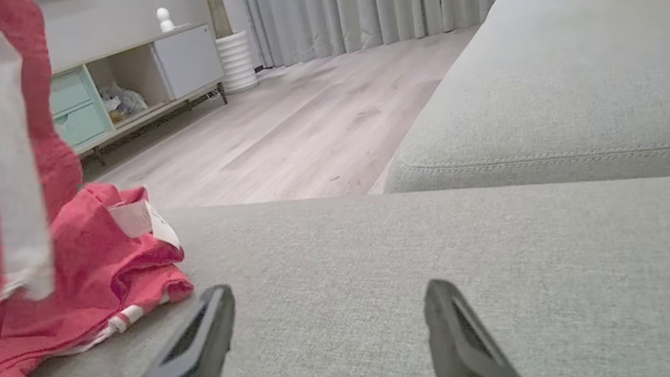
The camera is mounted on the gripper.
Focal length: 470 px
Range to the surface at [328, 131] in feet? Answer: about 6.6 ft
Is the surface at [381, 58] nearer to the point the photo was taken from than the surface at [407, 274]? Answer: no
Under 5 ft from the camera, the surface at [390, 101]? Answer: no
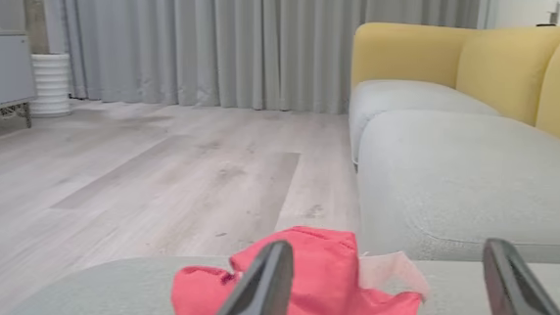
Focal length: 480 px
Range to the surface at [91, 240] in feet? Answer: about 4.8 ft
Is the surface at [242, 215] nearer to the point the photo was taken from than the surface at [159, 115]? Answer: yes
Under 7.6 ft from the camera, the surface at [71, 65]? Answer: no
